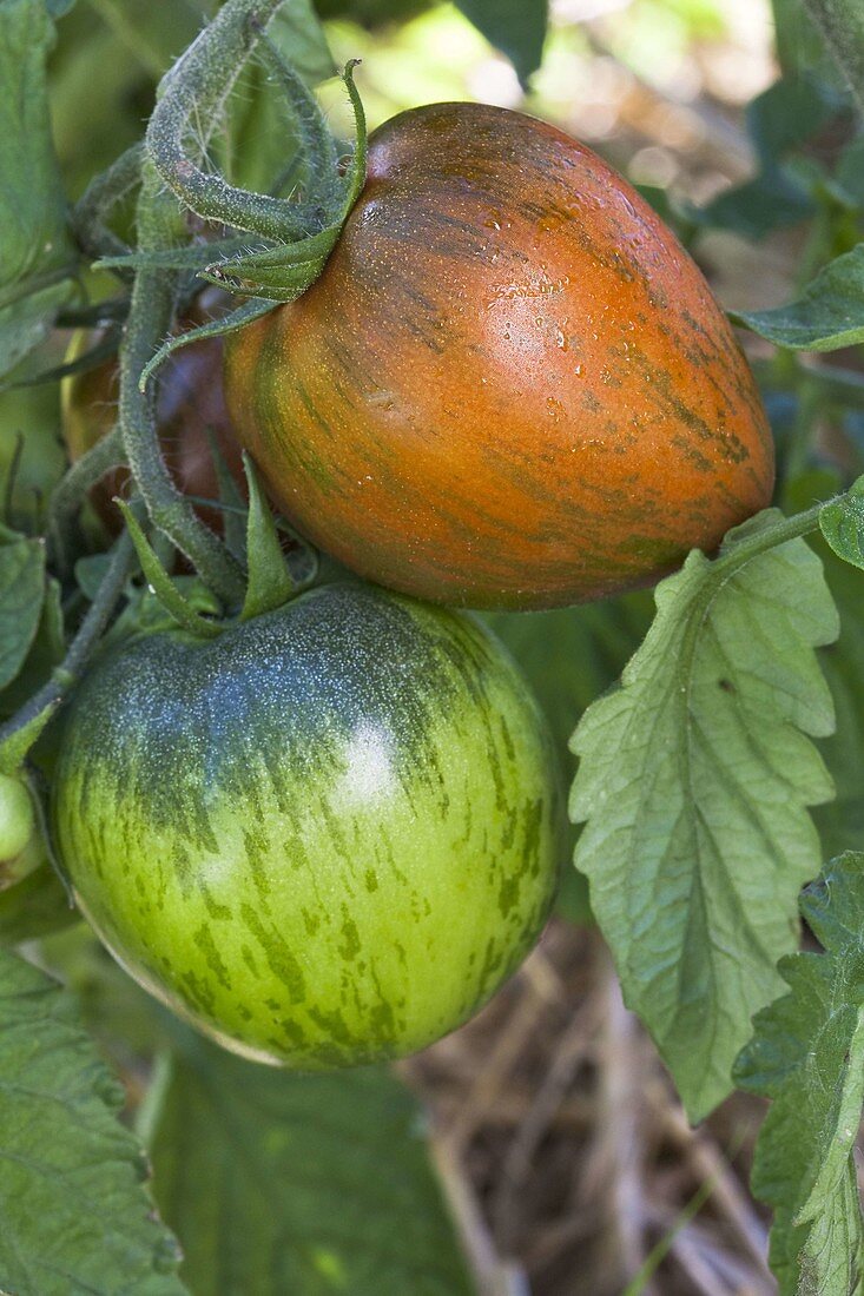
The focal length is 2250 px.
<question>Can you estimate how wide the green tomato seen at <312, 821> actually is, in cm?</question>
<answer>6.4 centimetres</answer>
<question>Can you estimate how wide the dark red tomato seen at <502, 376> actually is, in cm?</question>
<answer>5.9 centimetres</answer>
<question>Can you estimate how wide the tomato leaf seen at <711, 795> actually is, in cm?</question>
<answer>3.3 centimetres</answer>
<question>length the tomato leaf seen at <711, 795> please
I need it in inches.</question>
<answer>3.1 inches</answer>
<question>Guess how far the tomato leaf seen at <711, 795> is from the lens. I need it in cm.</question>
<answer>30.0 centimetres</answer>
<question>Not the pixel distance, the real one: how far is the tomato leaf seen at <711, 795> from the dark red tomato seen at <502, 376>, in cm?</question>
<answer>6.8 centimetres</answer>
